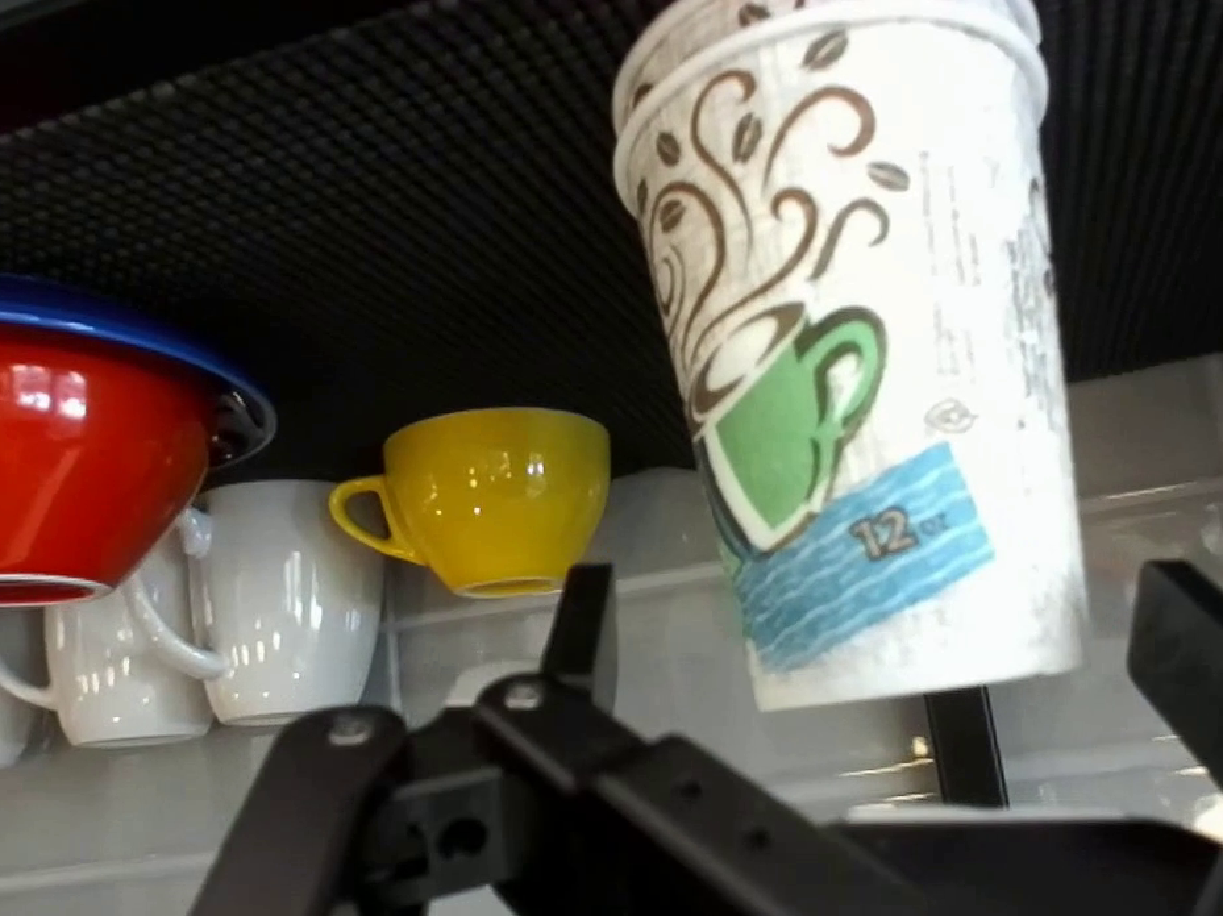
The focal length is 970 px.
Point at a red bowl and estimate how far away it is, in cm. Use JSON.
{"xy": [20, 448], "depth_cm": 23.1}
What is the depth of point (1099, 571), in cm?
40.7
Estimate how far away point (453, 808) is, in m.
0.113
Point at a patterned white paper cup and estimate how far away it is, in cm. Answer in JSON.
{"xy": [876, 394], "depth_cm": 15.6}
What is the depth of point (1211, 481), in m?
0.402
